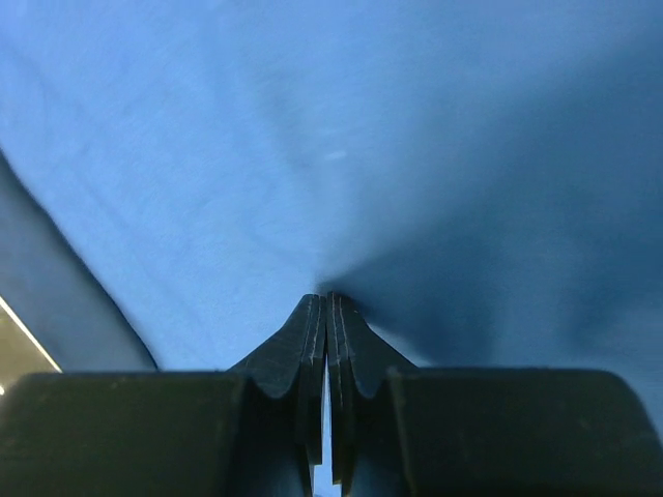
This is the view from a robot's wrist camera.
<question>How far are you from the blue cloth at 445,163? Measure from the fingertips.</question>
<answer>Roughly 6.8 centimeters.</answer>
